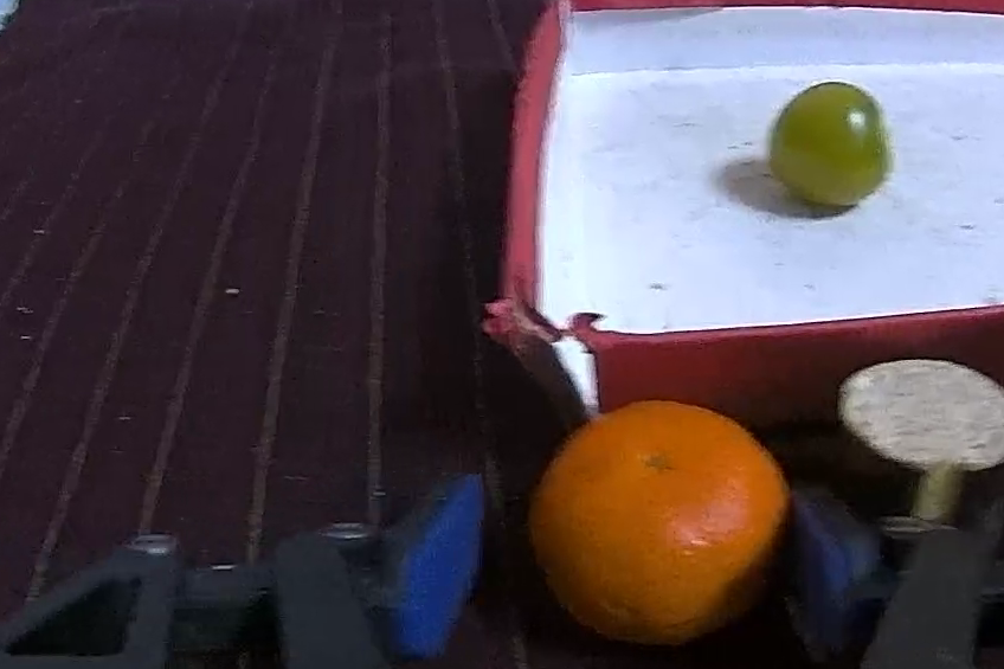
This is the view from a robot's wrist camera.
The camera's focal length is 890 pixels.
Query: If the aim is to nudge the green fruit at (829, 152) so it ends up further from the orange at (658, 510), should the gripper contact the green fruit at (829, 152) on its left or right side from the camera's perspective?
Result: left
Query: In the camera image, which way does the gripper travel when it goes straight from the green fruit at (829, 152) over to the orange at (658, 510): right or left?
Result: left
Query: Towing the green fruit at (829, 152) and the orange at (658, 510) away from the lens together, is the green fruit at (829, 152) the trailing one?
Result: no
